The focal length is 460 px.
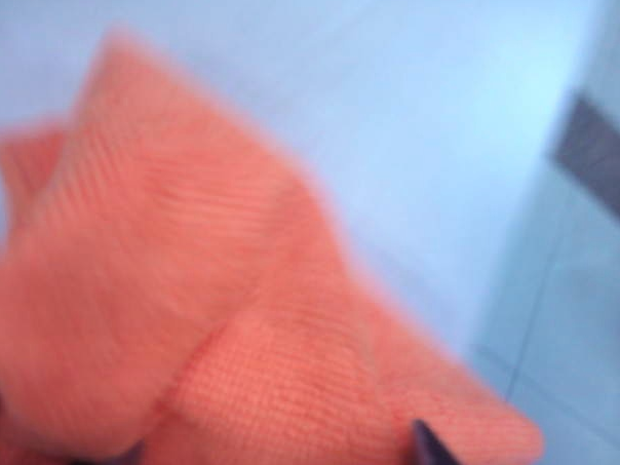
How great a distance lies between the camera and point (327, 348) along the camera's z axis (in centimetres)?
10.7

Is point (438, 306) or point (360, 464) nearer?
point (360, 464)

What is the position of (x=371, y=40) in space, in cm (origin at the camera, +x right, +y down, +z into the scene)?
(2.5, -7.7, 18.9)

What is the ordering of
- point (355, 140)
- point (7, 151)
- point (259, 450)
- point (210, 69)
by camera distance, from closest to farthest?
point (259, 450) → point (7, 151) → point (210, 69) → point (355, 140)

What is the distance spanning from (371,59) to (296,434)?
14.7 cm

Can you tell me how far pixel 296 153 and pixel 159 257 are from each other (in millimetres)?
83

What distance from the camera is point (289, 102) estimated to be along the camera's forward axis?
170mm

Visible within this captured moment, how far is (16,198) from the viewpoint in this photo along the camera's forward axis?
0.12 m

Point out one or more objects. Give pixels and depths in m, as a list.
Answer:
- orange rag [238,331]: 0.105 m

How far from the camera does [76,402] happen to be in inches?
3.37

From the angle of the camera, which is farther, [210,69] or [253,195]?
[210,69]

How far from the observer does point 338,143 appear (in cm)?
17.6

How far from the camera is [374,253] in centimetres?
17.6

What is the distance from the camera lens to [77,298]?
92mm

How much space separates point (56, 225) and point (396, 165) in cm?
12.6

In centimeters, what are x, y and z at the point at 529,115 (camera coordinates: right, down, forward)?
(10.5, -5.6, 22.2)

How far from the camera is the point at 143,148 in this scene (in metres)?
0.11

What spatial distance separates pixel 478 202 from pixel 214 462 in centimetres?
15.3
